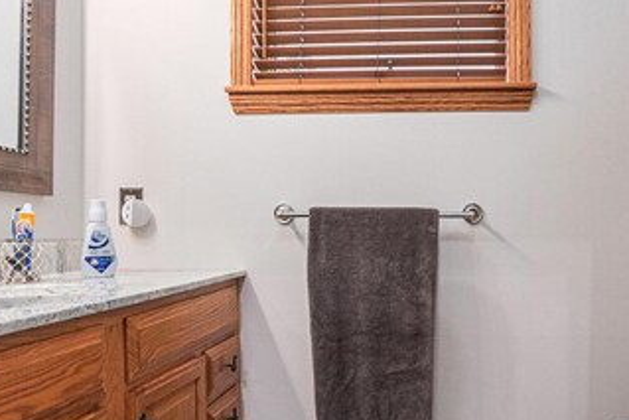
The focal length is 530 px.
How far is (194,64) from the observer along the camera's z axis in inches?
77.7

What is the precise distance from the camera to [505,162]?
170 centimetres

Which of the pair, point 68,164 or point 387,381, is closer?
point 387,381

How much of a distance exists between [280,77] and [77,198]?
0.82 metres

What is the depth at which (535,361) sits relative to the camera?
165 centimetres

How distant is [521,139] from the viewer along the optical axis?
5.53 ft

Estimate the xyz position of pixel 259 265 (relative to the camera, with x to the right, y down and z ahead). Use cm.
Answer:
(-17, 19, 189)

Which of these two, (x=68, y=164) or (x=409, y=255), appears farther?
(x=68, y=164)

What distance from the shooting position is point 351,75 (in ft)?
6.03

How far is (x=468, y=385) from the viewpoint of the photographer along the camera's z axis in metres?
1.69

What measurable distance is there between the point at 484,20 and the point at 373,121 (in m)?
0.50

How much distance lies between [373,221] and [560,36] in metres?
0.88

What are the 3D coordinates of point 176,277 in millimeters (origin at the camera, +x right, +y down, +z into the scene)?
(-381, 199, 1642)

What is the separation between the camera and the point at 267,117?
1896mm

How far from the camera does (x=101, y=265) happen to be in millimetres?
1665

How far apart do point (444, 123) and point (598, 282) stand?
0.74 metres

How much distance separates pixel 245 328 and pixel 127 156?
730 millimetres

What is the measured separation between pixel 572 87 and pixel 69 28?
1.71 meters

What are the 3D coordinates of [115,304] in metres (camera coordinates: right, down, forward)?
(-0.39, 0.19, 1.16)

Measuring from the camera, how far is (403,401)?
165 centimetres
